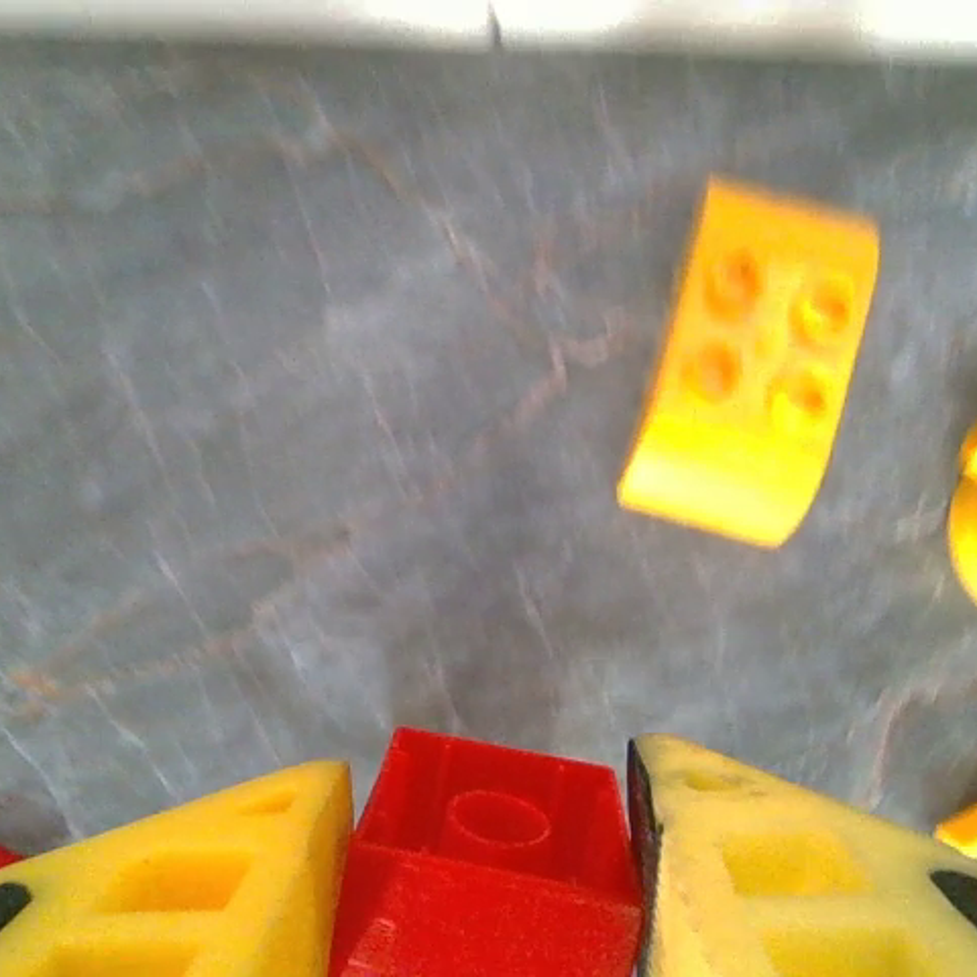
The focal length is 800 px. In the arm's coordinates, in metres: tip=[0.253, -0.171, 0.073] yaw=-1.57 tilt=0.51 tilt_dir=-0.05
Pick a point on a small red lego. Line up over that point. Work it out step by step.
Small red lego: pixel (491, 866)
Spot straight below the gripper: (494, 781)
Gap right in the image ≈ -0.001 m
Gap up in the image ≈ -0.006 m
Image right, in the arm's axes = (cos(yaw), sin(yaw)) = (cos(-1.57), sin(-1.57)) = (0.001, -1.000)
Image up, in the arm's axes = (-sin(yaw), cos(yaw)) = (1.000, 0.001)
Move = gap right × image right + gap up × image up = -0.001 × (0.001, -1.000) + (-0.006) × (1.000, 0.001) = (-0.006, 0.001) m
New position = tip + move = (0.253, -0.171) + (-0.006, 0.001) = (0.247, -0.170) m
Distance to move = √((-0.006)² + 0.001²) = 0.006 m
Lined up to begin with (within 0.02 m)? 0.006 < 0.02, so yes
